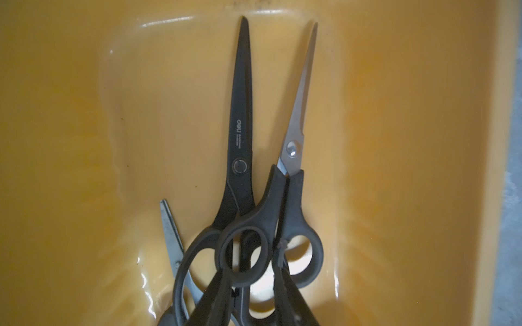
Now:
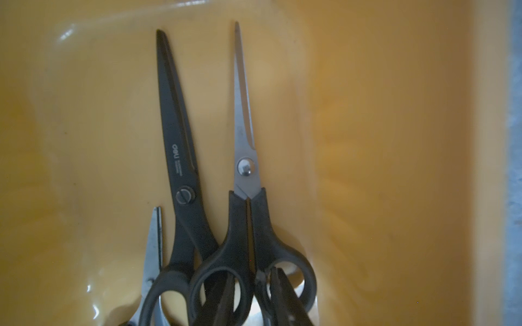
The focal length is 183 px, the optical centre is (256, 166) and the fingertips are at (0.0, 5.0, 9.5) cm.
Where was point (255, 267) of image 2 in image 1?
[283, 235]
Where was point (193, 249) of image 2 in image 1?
[235, 212]
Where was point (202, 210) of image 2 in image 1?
[250, 183]
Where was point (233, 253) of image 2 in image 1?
[265, 217]
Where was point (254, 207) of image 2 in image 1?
[291, 183]
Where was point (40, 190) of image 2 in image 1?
[101, 169]
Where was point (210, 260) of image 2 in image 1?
[246, 218]
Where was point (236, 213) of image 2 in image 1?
[276, 184]
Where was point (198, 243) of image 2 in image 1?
[240, 209]
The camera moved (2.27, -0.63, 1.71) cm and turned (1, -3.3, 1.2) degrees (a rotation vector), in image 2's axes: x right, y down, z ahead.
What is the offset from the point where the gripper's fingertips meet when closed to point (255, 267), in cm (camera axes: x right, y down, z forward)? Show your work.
Same point in image 1: (283, 235)
Lens distortion: small
Corrected for the turn = (283, 235) rotated by (-1, 3.3, -1.2) degrees = (296, 239)
Shift in x = 296 − 255 = 41 px
Pixels from centre = 296 − 256 = 40 px
Depth = (focal length × move right − pixels from centre × move ahead) / shift = (183 × 2.27 − 40 × 1.71) / 41 = (415.41 − 68.4) / 41 = 347.01 / 41 = 8.5 cm
Right of the camera ≈ 0.0 cm
Down from the camera ≈ 4.4 cm
Offset = (right, down, depth) − fingertips = (0.0, 4.4, 8.5) − (0.0, 5.0, 9.5) = (0.0, -0.6, -1.0) cm
Between the fingers? maybe
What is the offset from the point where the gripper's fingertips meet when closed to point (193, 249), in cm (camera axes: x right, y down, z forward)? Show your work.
Same point in image 1: (235, 212)
Lens distortion: small
Corrected for the turn = (235, 212) rotated by (-1, 3.3, -1.2) degrees = (247, 216)
Shift in x = 247 − 193 = 54 px
Pixels from centre = 247 − 256 = -9 px
Depth = (focal length × move right − pixels from centre × move ahead) / shift = (183 × 2.27 − (-9) × 1.71) / 54 = (415.41 − (-15.39)) / 54 = 430.8 / 54 = 8.0 cm
Right of the camera ≈ -2.8 cm
Down from the camera ≈ 3.4 cm
Offset = (right, down, depth) − fingertips = (-2.8, 3.4, 8.0) − (0.0, 5.0, 9.5) = (-2.8, -1.6, -1.5) cm
Between the fingers? no
